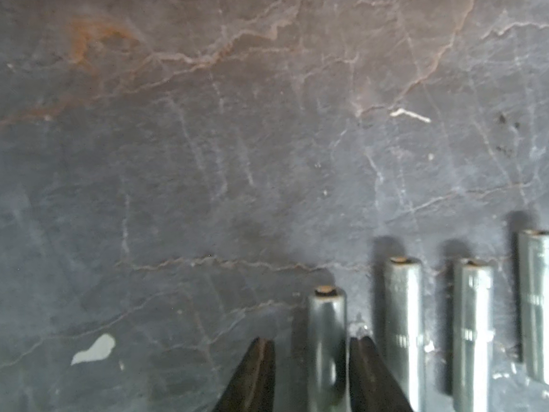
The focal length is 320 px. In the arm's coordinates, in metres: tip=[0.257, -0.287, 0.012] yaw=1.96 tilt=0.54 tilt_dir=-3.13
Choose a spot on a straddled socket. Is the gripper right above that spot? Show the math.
Straddled socket: pixel (326, 326)
Spot straight below the gripper: (310, 350)
Offset right in the image ≈ 0.004 m
Offset up in the image ≈ 0.008 m
Image right, in the arm's axes = (cos(yaw), sin(yaw)) = (cos(1.96), sin(1.96)) = (-0.379, 0.925)
Image up, in the arm's axes = (-sin(yaw), cos(yaw)) = (-0.925, -0.379)
Move = offset right · image right + offset up · image up = 0.004 · (-0.379, 0.925) + 0.008 · (-0.925, -0.379) = (-0.009, 0.001) m
Goal = tip + move = (0.257, -0.287) + (-0.009, 0.001) = (0.248, -0.286) m
Length of the move = √((-0.009)² + 0.001²) = 0.009 m
Lined up (within 0.02 m)? 0.009 < 0.02, so yes
